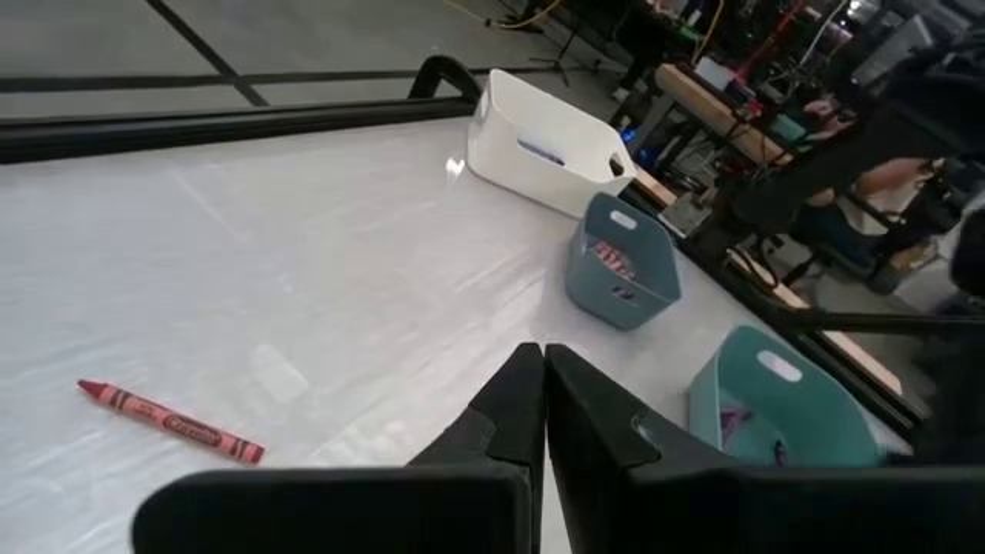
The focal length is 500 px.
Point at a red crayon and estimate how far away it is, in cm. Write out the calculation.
Position in the image: (111, 397)
Edges: (79, 383), (260, 457)
Size in pixels = √((260 - 79)² + (457 - 383)²) = 196 px
Actual size ≈ 9.5 cm
Depth = focal length · actual size / size in pixels = 500 · 9.5 / 196 = 24.2 cm
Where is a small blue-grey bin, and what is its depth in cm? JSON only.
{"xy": [624, 300], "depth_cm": 49.3}
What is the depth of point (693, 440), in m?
0.065
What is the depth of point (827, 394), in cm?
48.2
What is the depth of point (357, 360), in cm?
33.8
